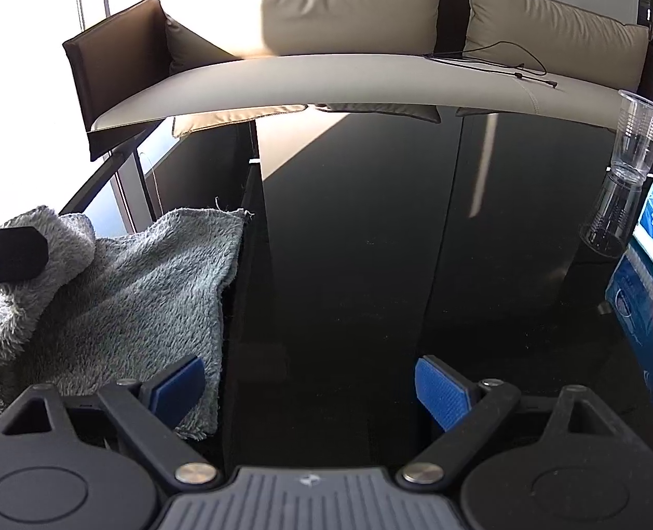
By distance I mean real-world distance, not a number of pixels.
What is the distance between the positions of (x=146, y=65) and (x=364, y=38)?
70.3cm

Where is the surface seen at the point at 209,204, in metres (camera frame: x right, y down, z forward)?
(-0.092, -0.049, 0.295)

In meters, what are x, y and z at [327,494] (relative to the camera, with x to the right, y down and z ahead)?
(0.000, 0.036, 0.052)

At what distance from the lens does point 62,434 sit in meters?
0.058

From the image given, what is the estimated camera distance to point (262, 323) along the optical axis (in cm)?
19.0

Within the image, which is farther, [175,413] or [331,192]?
[331,192]

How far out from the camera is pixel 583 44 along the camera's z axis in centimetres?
121.9

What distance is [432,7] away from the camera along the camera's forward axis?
114.9cm

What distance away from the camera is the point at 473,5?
48.49 inches

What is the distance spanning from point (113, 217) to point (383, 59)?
3.395 ft

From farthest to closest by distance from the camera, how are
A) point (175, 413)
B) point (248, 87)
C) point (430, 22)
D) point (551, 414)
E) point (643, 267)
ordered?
1. point (430, 22)
2. point (248, 87)
3. point (643, 267)
4. point (175, 413)
5. point (551, 414)

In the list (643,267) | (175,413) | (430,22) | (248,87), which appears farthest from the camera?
(430,22)

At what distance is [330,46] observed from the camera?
3.599ft

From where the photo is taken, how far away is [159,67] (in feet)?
3.568

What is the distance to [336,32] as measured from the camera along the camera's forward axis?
1.077 metres

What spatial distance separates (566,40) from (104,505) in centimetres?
189.1

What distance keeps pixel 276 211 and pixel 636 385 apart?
0.864ft

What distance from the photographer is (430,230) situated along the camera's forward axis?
0.844 feet

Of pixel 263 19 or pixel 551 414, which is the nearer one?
pixel 551 414

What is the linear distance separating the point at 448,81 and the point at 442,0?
734 mm

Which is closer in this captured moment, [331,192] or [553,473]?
[553,473]

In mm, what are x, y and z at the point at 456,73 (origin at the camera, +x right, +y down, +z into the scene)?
(357, -526, 924)

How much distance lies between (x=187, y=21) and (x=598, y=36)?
5.564 feet
